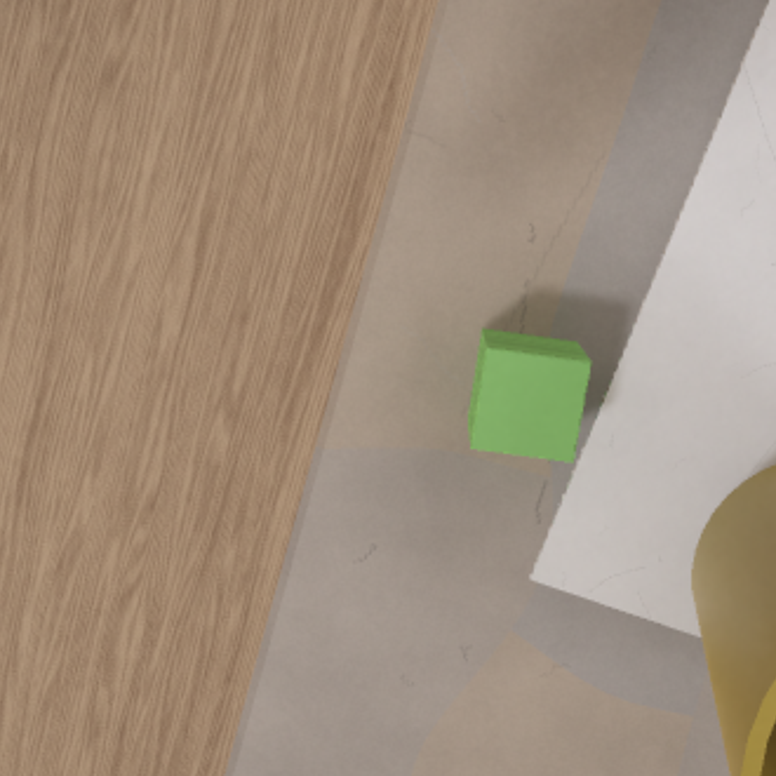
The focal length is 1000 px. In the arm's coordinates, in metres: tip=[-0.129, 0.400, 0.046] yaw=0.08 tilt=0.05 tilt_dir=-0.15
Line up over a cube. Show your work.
Cube: at (527, 396)
Spot straight below the gripper: (457, 418)
Gap right in the picture ≈ 0.014 m
Gap up in the picture ≈ 0.010 m
Picture right, in the arm's axes = (cos(yaw), sin(yaw)) = (cos(0.08), sin(0.08)) = (0.997, 0.080)
Picture up, in the arm's axes = (-sin(yaw), cos(yaw)) = (-0.080, 0.997)
Move = gap right * picture right + gap up * picture up = 0.014 * (0.997, 0.080) + 0.010 * (-0.080, 0.997) = (0.013, 0.011) m
New position = tip + move = (-0.129, 0.400) + (0.013, 0.011) = (-0.116, 0.411) m
Distance to move = sqrt(0.013^2 + 0.011^2) = 0.017 m
Lined up to begin with (within 0.02 m)? 0.017 < 0.02, so yes
